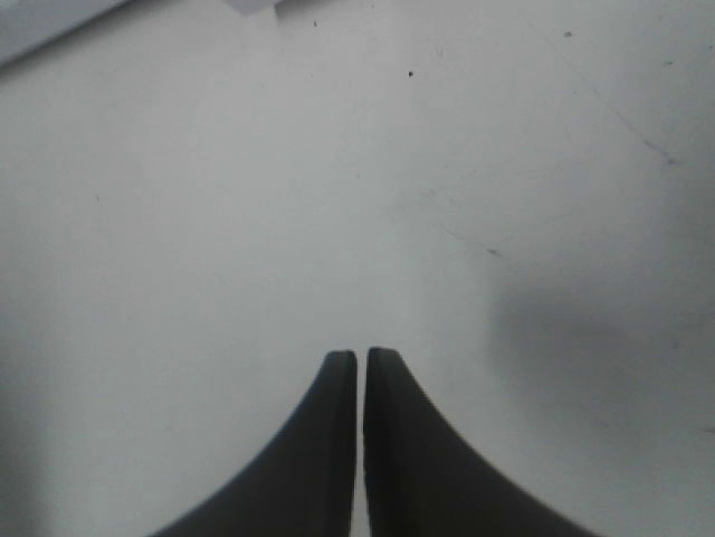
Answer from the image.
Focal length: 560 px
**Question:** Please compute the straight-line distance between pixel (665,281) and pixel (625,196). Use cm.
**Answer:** 2.8 cm

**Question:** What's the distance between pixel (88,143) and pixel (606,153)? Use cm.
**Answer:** 23.6 cm

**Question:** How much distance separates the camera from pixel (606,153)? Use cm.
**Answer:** 18.0 cm

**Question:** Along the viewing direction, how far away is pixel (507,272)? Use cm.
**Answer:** 18.9 cm

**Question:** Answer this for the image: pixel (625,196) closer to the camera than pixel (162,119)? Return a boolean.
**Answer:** True

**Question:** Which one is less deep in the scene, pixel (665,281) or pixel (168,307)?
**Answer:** Pixel (665,281)

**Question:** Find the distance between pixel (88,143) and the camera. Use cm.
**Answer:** 28.0 cm

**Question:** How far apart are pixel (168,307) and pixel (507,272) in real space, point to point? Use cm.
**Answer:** 14.8 cm

